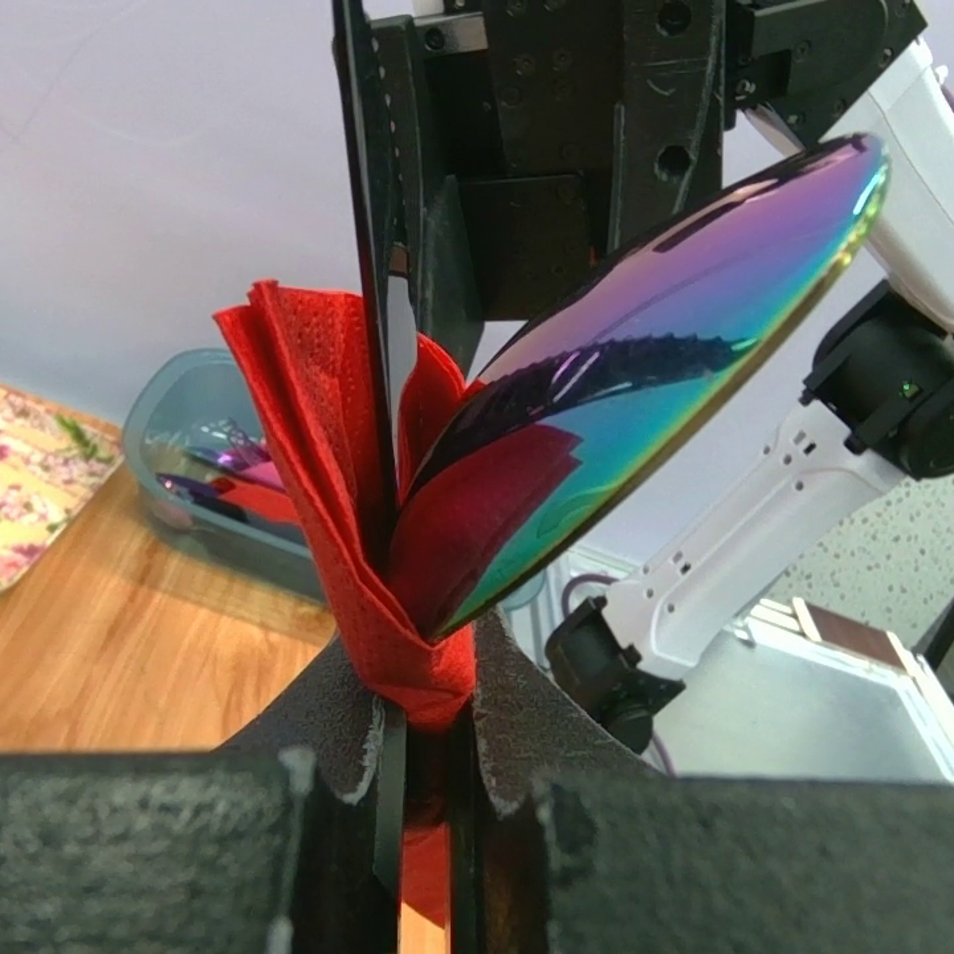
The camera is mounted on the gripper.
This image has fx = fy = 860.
Which half, bottom or top, does the plastic container @ (191, 399) occupy after the frame is given a three-quarter turn anticlockwise?
=> top
Pushed sideways the long way to the frame's border, which border does the plastic container @ (191, 399) hit, right or left?
=> right
